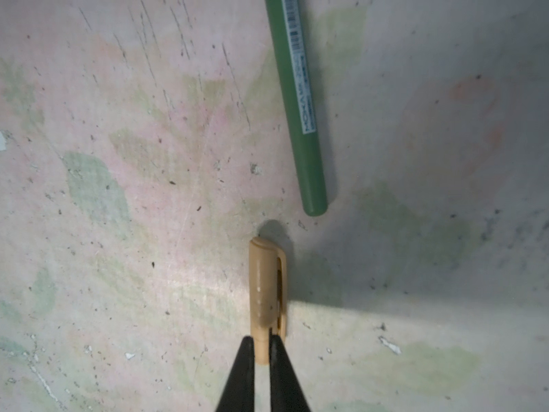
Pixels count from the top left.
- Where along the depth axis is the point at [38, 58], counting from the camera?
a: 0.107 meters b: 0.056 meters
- a
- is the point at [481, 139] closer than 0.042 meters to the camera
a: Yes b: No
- b
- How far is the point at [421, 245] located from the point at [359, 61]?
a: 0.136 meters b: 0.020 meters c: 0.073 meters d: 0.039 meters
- c
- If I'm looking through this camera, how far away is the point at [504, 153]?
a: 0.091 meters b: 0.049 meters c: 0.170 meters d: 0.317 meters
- a
